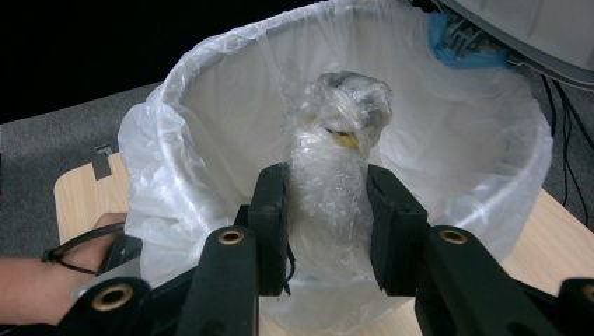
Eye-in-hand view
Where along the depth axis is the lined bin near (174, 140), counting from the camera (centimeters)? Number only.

16.5

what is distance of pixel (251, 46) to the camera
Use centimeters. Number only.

22.4

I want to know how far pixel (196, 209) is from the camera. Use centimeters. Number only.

14.1

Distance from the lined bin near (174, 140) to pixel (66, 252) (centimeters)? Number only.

17.7

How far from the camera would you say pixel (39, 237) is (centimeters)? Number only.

101.6

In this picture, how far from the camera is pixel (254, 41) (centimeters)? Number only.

22.2

